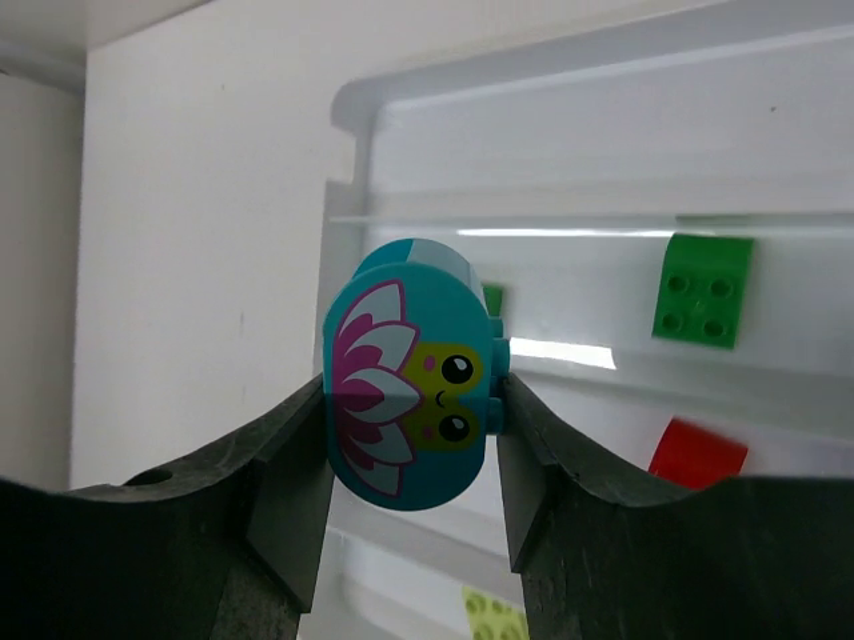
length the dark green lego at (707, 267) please 0.044 m
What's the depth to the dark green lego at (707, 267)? 0.212 m
